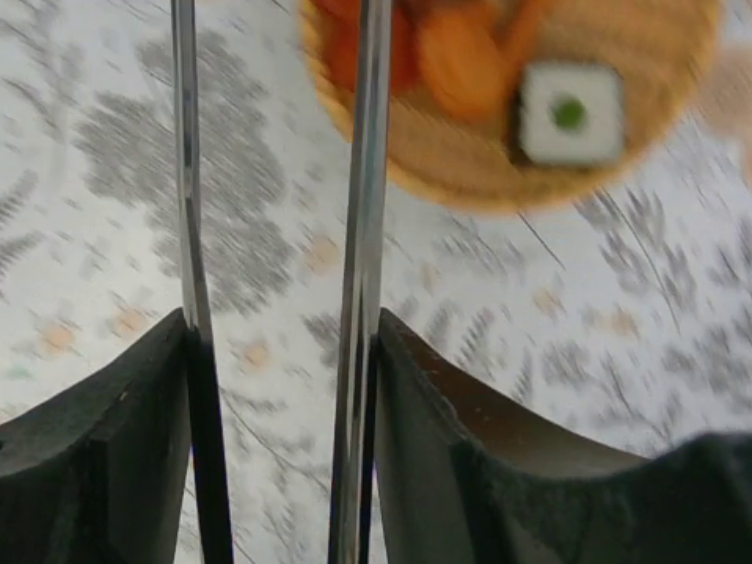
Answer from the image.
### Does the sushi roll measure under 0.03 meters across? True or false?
false

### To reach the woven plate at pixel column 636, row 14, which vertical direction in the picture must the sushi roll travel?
up

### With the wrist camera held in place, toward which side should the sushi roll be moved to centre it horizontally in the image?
left

